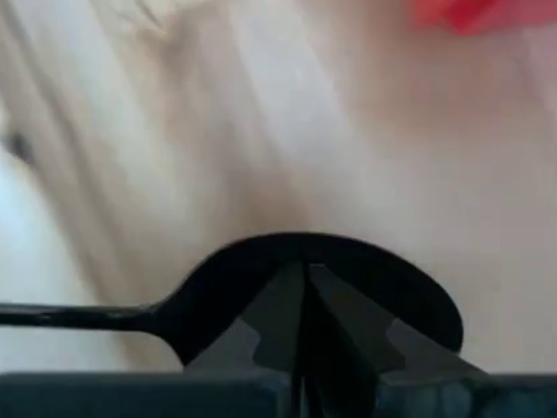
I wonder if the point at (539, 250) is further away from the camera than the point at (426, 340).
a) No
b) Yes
b
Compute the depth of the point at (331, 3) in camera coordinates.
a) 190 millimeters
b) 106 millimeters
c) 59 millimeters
b
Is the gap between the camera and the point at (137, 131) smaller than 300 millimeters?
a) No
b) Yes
b
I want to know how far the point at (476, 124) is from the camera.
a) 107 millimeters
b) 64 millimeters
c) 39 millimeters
a
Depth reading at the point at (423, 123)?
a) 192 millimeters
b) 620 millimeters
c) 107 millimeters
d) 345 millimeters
c
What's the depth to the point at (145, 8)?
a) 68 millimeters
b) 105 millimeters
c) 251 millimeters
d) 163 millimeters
b
